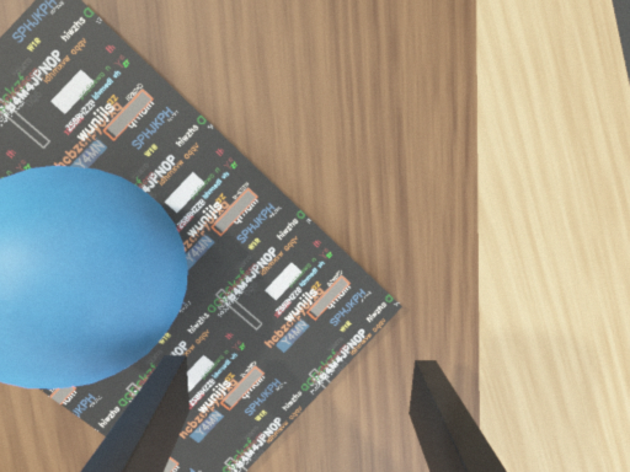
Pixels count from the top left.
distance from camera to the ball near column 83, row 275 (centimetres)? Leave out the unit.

9.3

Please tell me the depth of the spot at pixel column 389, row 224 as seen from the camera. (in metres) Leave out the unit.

0.178

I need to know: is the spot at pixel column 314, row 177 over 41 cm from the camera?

No.

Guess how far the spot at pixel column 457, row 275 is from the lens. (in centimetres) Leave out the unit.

18.5

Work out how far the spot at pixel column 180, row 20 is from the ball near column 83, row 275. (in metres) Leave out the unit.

0.115

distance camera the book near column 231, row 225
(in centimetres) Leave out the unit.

15.8

